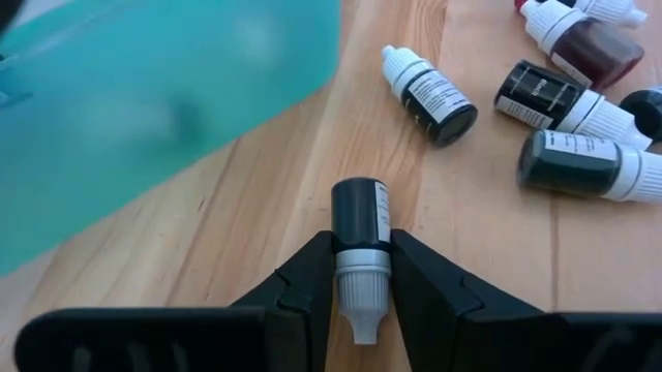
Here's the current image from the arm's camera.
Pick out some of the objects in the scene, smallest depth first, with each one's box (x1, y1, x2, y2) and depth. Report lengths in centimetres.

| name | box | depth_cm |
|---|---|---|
| teal plastic container | [0, 0, 340, 275] | 9.5 |
| dark red dropper bottle | [520, 0, 644, 91] | 12.0 |

